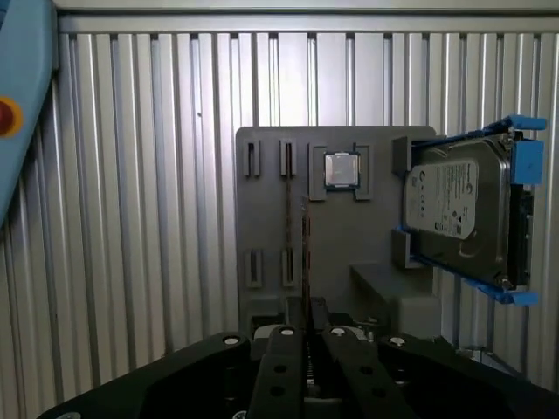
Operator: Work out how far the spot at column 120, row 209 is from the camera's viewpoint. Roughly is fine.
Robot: Looks like 35cm.
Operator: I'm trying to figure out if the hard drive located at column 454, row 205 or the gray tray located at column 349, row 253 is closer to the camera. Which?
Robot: The hard drive is in front.
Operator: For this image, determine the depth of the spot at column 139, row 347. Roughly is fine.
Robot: Around 37cm.
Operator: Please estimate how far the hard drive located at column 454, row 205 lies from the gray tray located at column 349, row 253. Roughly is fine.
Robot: 12cm or so.
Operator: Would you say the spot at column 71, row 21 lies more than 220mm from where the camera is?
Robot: yes
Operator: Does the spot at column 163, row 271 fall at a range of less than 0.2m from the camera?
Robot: no
